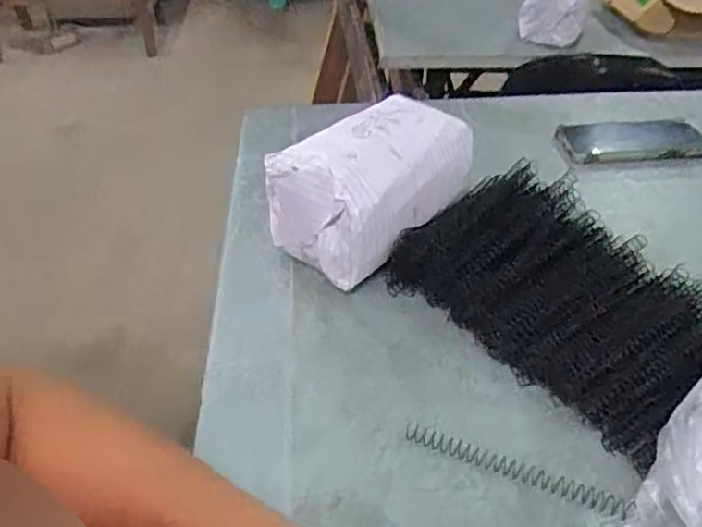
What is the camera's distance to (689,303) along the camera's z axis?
50.9 cm

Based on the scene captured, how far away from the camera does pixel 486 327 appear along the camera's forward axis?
1.769 ft

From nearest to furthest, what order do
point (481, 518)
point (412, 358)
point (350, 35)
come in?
point (481, 518) → point (412, 358) → point (350, 35)

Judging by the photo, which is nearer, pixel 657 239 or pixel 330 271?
pixel 330 271

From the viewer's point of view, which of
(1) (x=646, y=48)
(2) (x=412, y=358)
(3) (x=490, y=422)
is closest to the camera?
(3) (x=490, y=422)

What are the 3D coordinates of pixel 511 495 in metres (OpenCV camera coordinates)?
(0.105, 0.152, 0.424)

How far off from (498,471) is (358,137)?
0.313 meters

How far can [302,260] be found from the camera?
2.023 ft

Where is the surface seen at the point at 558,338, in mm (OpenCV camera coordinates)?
(165, 60, 515)

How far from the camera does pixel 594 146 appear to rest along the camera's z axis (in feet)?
2.604

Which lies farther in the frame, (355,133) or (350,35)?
(350,35)

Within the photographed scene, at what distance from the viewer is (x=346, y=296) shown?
59.1 cm

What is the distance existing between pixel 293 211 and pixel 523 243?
20.8 cm

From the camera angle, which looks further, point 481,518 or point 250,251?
point 250,251

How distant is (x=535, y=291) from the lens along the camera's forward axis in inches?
21.50

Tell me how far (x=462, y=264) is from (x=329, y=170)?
0.467 feet

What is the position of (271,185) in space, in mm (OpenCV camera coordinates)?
(-71, -70, 590)

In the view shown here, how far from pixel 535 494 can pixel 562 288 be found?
0.187m

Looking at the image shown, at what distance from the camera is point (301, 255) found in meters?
0.614

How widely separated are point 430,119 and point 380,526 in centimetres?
37.5

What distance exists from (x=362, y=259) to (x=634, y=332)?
228mm

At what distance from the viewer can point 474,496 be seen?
0.425m

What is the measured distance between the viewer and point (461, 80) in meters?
1.575
